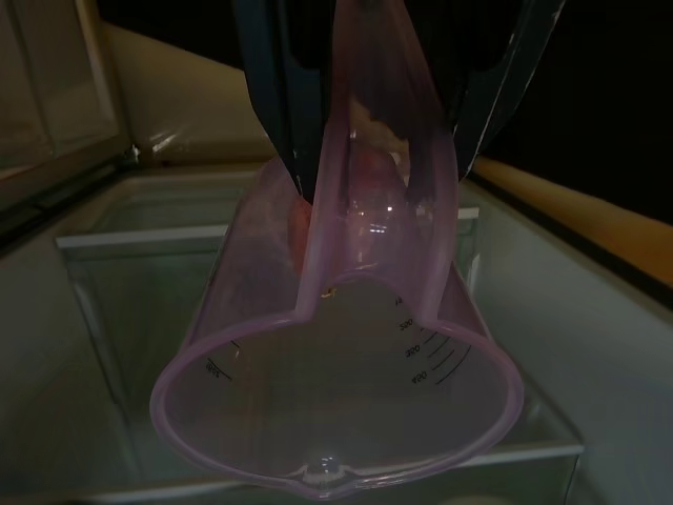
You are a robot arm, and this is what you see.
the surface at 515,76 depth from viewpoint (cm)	6.6
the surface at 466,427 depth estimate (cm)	11.1
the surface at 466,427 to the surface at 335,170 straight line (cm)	8.0
